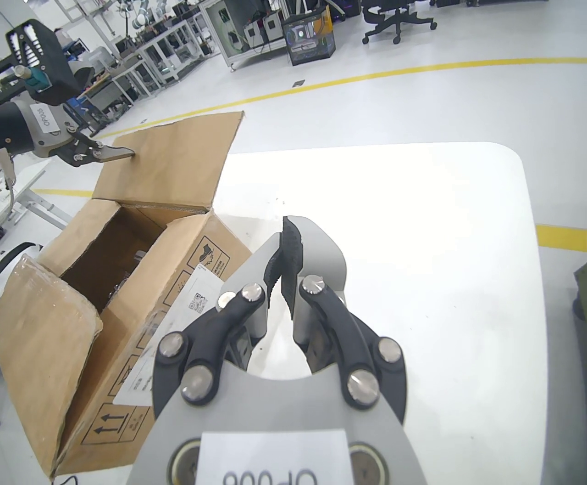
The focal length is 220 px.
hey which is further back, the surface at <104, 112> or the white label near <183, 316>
That would be the surface at <104, 112>.

